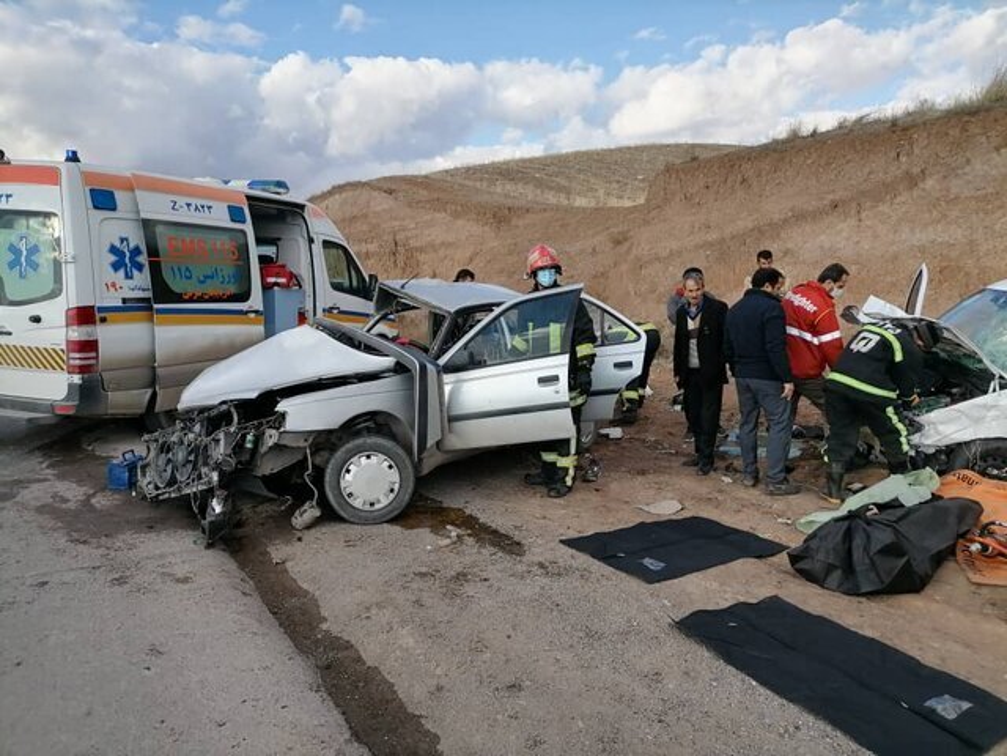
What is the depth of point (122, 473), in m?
5.531
